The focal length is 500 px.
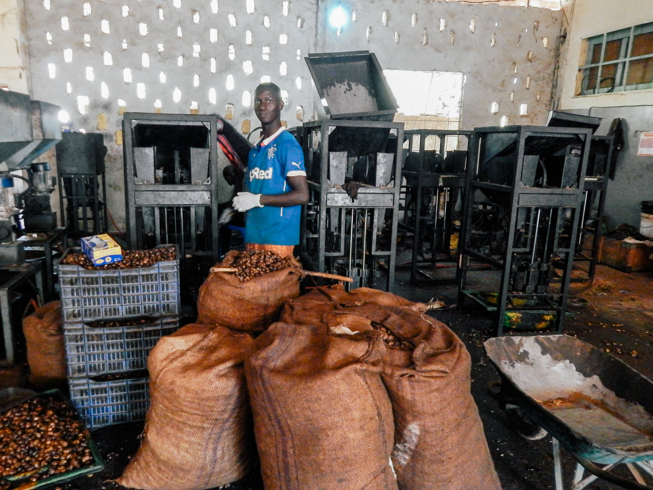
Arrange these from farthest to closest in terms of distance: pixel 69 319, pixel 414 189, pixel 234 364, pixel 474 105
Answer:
pixel 474 105 → pixel 414 189 → pixel 69 319 → pixel 234 364

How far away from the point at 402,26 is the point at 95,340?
7.54 metres

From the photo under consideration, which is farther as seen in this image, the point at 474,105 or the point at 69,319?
the point at 474,105

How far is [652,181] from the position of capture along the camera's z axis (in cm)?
731

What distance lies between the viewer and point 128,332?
8.05 ft

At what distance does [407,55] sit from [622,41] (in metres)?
3.27

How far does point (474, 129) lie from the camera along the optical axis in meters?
4.20

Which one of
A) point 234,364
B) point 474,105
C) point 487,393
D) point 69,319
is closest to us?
point 234,364

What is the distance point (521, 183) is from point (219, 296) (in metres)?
2.53

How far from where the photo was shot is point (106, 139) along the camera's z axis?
729 centimetres

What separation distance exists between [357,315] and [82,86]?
6.74m

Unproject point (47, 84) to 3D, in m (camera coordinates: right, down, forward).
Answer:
(-3.97, -2.28, 6.96)

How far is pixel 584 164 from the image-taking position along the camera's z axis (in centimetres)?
389

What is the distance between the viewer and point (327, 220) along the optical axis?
378 cm

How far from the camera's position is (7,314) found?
2.96 metres

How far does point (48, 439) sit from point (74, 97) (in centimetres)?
618

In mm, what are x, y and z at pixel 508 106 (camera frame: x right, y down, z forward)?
(3233, -2458, 8998)

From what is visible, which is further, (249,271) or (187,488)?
(249,271)

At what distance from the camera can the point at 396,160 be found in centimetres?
356

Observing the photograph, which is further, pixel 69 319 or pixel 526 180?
pixel 526 180

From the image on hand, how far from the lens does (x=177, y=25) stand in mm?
7326

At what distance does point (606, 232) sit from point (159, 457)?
7485 millimetres

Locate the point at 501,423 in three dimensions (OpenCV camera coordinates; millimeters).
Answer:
(981, 1006, 2796)
